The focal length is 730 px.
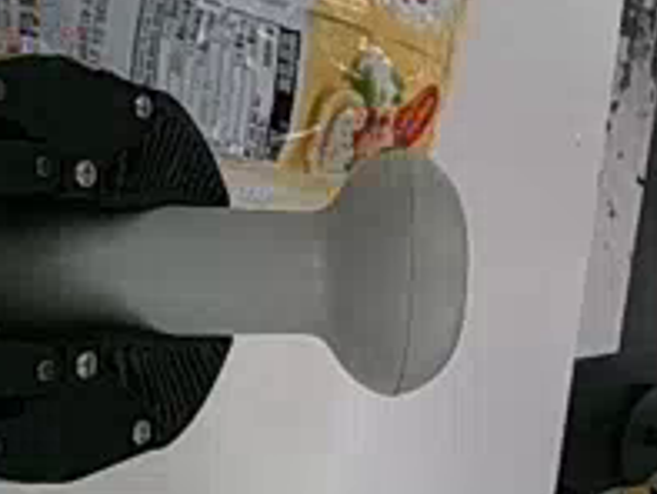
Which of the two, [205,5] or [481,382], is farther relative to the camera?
[481,382]

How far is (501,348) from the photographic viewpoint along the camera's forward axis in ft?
1.668

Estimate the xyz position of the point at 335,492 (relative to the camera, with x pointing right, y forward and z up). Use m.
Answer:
(0.005, 0.436, -0.147)

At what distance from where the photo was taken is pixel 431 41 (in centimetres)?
34.5

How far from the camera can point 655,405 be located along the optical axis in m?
2.131

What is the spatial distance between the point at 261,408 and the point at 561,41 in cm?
32.3

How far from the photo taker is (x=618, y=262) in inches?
76.39

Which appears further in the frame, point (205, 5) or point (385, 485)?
point (385, 485)

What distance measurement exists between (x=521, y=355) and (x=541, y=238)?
0.291ft

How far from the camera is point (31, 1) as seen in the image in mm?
259

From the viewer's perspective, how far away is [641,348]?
6.880ft

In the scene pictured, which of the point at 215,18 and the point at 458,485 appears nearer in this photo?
the point at 215,18

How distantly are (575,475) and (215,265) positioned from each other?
2.040 metres

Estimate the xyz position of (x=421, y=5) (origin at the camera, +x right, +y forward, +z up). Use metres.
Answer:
(0.044, 0.337, 0.113)

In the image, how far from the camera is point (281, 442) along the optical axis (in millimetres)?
407

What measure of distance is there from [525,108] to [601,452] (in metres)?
1.848

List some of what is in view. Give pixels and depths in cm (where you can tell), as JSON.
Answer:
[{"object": "yellow bag", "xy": [225, 18], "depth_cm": 28.5}, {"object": "scanner", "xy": [398, 272]}]

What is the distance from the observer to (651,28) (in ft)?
6.091
